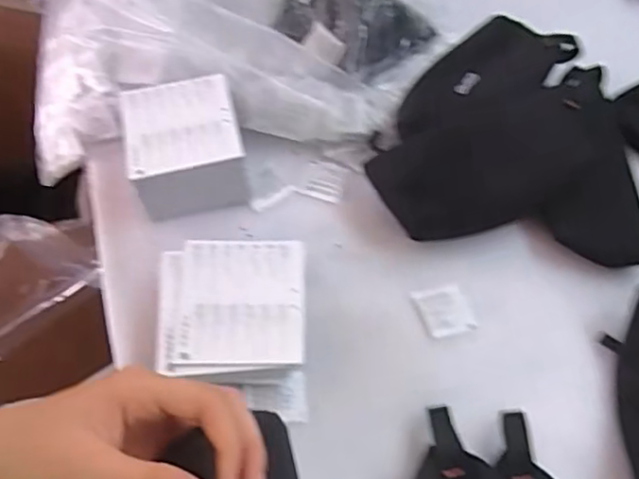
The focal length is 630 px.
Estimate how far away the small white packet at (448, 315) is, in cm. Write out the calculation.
Edge pixels: (432, 288), (456, 336)
Physical size ≈ 4.2 cm
Size in the image = sqrt((456 - 432)^2 + (336 - 288)^2) = 54 px
Distance from the camera = focal length * physical size / size in the image = 630 * 4.2 / 54 = 49.0 cm
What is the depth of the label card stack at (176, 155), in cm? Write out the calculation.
Edge pixels: (170, 83), (195, 213)
Physical size ≈ 11.4 cm
Size in the image = sqrt((195 - 170)^2 + (213 - 83)^2) = 132 px
Distance from the camera = focal length * physical size / size in the image = 630 * 11.4 / 132 = 54.4 cm
